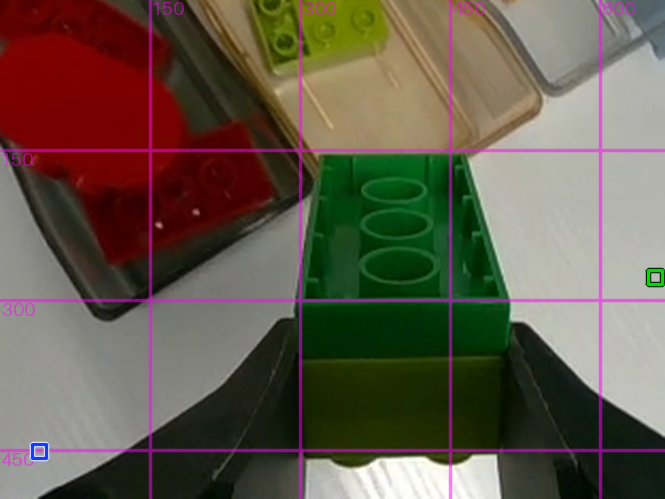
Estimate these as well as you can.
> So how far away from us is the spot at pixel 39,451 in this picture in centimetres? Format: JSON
{"result_cm": 32.2}
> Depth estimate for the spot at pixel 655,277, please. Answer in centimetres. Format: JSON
{"result_cm": 34.3}
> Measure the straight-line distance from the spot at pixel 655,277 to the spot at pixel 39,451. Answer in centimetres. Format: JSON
{"result_cm": 25.3}
